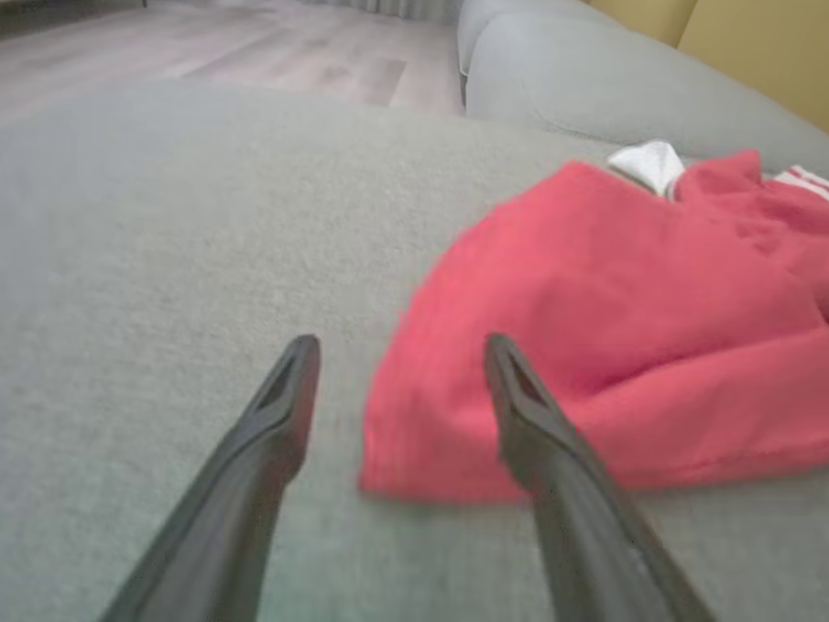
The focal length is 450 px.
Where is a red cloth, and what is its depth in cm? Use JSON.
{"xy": [747, 332], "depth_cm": 15.4}
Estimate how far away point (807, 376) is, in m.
0.148
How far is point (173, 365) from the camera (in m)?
0.154
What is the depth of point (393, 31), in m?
2.628
